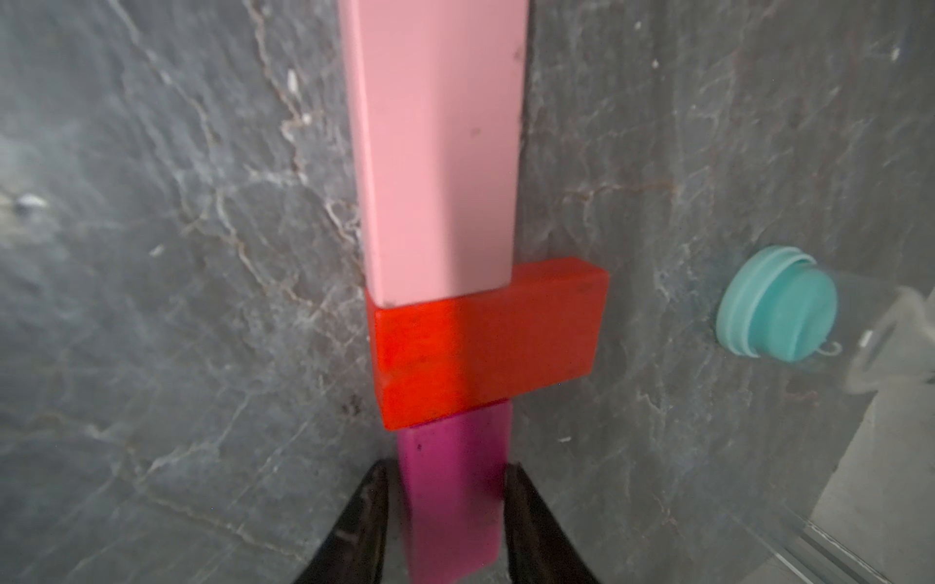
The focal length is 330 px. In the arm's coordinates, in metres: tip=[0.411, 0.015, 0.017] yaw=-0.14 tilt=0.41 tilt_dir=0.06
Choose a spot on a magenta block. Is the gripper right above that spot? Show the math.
Magenta block: at (455, 505)
Where the gripper would land: (452, 479)
Offset right in the image: about -0.003 m
Offset up in the image: about 0.001 m
Image right, in the arm's axes = (cos(yaw), sin(yaw)) = (cos(-0.14), sin(-0.14)) = (0.990, -0.140)
Image up, in the arm's axes = (-sin(yaw), cos(yaw)) = (0.140, 0.990)
Move = offset right * image right + offset up * image up = -0.003 * (0.990, -0.140) + 0.001 * (0.140, 0.990) = (-0.003, 0.001) m
Target = tip + move = (0.411, 0.015) + (-0.003, 0.001) = (0.408, 0.016) m
Distance to move = sqrt((-0.003)^2 + 0.001^2) = 0.003 m
Lined up (within 0.02 m)? 0.003 < 0.02, so yes
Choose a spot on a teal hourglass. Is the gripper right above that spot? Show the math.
Teal hourglass: at (779, 314)
Where the gripper would land: (452, 479)
Offset right in the image: about 0.122 m
Offset up in the image: about 0.032 m
Image right, in the arm's axes = (cos(yaw), sin(yaw)) = (cos(-0.14), sin(-0.14)) = (0.990, -0.140)
Image up, in the arm's axes = (-sin(yaw), cos(yaw)) = (0.140, 0.990)
Move = offset right * image right + offset up * image up = 0.122 * (0.990, -0.140) + 0.032 * (0.140, 0.990) = (0.125, 0.015) m
Target = tip + move = (0.411, 0.015) + (0.125, 0.015) = (0.536, 0.030) m
Distance to move = sqrt(0.125^2 + 0.015^2) = 0.126 m
Lined up (within 0.02 m)? 0.126 >= 0.02, so no
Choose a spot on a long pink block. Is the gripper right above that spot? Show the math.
Long pink block: at (439, 151)
Where the gripper would land: (452, 479)
Offset right in the image: about -0.006 m
Offset up in the image: about 0.082 m
Image right, in the arm's axes = (cos(yaw), sin(yaw)) = (cos(-0.14), sin(-0.14)) = (0.990, -0.140)
Image up, in the arm's axes = (-sin(yaw), cos(yaw)) = (0.140, 0.990)
Move = offset right * image right + offset up * image up = -0.006 * (0.990, -0.140) + 0.082 * (0.140, 0.990) = (0.006, 0.082) m
Target = tip + move = (0.411, 0.015) + (0.006, 0.082) = (0.417, 0.097) m
Distance to move = sqrt(0.006^2 + 0.082^2) = 0.082 m
Lined up (within 0.02 m)? 0.082 >= 0.02, so no
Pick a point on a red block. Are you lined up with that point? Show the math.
Red block: at (485, 349)
Where the gripper would land: (452, 479)
Offset right in the image: about 0.004 m
Offset up in the image: about 0.043 m
Image right, in the arm's axes = (cos(yaw), sin(yaw)) = (cos(-0.14), sin(-0.14)) = (0.990, -0.140)
Image up, in the arm's axes = (-sin(yaw), cos(yaw)) = (0.140, 0.990)
Move = offset right * image right + offset up * image up = 0.004 * (0.990, -0.140) + 0.043 * (0.140, 0.990) = (0.010, 0.042) m
Target = tip + move = (0.411, 0.015) + (0.010, 0.042) = (0.421, 0.057) m
Distance to move = sqrt(0.010^2 + 0.042^2) = 0.043 m
Lined up (within 0.02 m)? 0.043 >= 0.02, so no
